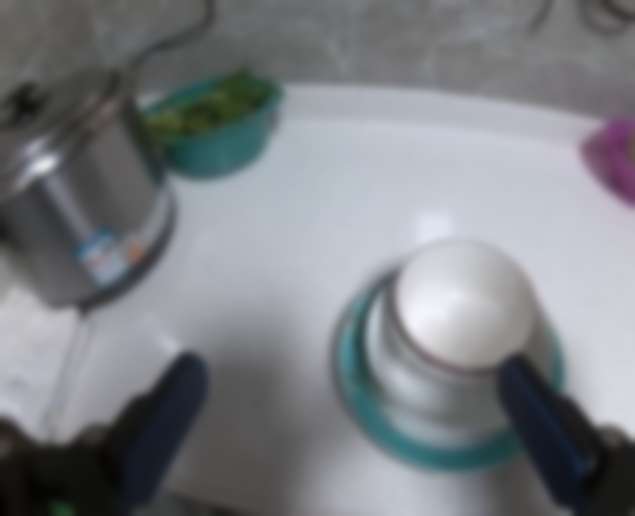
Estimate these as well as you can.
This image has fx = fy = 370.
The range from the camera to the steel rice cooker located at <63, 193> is 11.4 inches.
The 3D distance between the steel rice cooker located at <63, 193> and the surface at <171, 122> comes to 9.9 inches.
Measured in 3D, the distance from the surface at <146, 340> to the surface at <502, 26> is 24.2 inches.
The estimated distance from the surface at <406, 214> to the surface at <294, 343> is 8.6 inches.
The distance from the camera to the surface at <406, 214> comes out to 18.1 inches.
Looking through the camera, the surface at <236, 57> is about 21.0 inches away.
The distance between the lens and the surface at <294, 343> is 14.5 inches.
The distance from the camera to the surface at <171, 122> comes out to 19.6 inches.
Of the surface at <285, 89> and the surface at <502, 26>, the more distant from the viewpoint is the surface at <285, 89>.
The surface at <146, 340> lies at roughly 14.9 inches from the camera.
